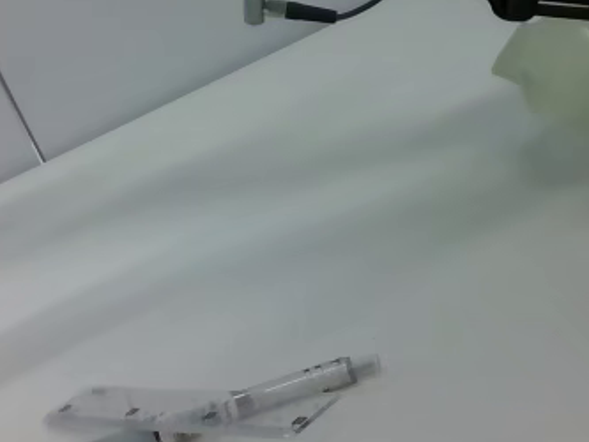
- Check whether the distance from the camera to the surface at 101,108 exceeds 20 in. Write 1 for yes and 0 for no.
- 1
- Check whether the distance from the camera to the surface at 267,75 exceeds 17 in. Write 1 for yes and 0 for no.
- 1
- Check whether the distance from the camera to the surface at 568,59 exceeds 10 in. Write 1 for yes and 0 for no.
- 1
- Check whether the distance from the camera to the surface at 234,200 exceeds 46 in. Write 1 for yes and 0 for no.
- 0
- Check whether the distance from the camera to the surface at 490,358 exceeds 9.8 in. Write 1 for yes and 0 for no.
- 1
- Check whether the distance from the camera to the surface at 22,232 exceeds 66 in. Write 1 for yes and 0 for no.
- 0
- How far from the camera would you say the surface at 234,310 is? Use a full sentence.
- The estimated depth of the surface at 234,310 from the camera is 21.1 in.
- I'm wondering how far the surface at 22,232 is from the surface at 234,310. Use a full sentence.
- A straight line from the surface at 234,310 to the surface at 22,232 would be 10.1 in long.
